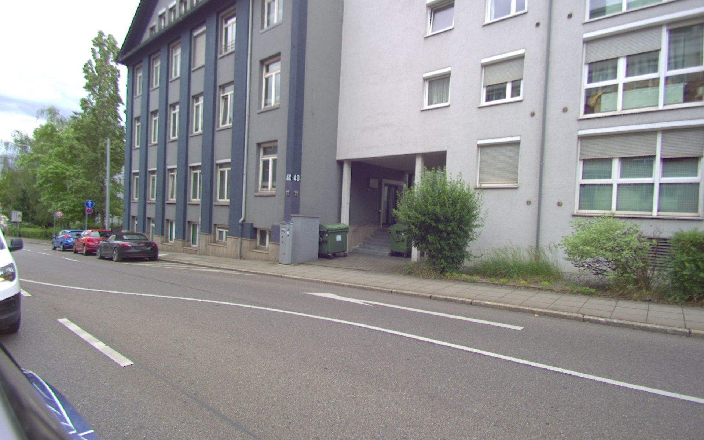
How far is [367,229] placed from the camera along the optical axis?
18.8 m

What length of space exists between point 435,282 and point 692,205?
6.63 meters

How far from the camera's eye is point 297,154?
15101mm

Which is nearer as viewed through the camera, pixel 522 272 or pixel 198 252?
pixel 522 272

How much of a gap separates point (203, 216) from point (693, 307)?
1926cm

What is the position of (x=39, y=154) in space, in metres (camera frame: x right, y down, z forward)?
(-40.93, -8.30, 48.80)

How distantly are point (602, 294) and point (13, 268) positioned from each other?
35.2ft

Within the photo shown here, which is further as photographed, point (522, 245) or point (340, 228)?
point (340, 228)

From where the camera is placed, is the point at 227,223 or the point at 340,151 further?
the point at 227,223

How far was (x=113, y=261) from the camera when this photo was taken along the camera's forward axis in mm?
16868

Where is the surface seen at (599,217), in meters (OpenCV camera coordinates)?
(7.11, -0.04, 10.26)

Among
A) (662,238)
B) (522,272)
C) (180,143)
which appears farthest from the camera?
(180,143)

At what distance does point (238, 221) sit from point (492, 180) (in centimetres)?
1147

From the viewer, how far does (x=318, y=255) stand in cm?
1538

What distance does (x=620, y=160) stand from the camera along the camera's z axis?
10175 mm

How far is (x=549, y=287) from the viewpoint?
29.1 ft

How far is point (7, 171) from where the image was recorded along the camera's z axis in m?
66.6

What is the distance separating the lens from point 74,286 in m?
9.43

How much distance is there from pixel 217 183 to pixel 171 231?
21.7 ft

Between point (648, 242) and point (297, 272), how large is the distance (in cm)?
972

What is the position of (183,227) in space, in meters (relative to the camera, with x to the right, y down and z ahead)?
(-9.50, 0.50, 21.35)

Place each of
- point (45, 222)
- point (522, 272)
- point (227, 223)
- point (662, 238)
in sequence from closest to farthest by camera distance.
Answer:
point (662, 238), point (522, 272), point (227, 223), point (45, 222)

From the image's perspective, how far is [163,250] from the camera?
22863 mm
